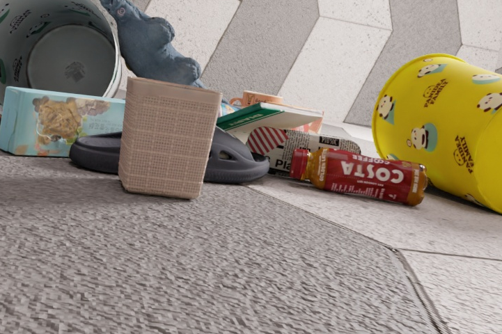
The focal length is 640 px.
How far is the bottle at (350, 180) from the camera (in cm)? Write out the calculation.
Edges: (291, 161), (427, 186)
Physical size ≈ 18.3 cm
Size in pixels = √((427 − 291)² + (186 − 161)²) = 138 px
Distance from the camera = focal length × physical size ÷ size in pixels = 640 × 18.3 ÷ 138 = 84.9 cm
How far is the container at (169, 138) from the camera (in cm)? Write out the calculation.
Edges: (174, 83), (154, 195)
Physical size ≈ 11.7 cm
Size in pixels = √((174 − 154)² + (195 − 83)²) = 114 px
Distance from the camera = focal length × physical size ÷ size in pixels = 640 × 11.7 ÷ 114 = 65.7 cm
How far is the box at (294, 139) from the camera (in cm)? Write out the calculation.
Edges: (246, 143), (360, 153)
Physical size ≈ 16.1 cm
Size in pixels = √((360 − 246)² + (153 − 143)²) = 114 px
Distance from the camera = focal length × physical size ÷ size in pixels = 640 × 16.1 ÷ 114 = 90.4 cm
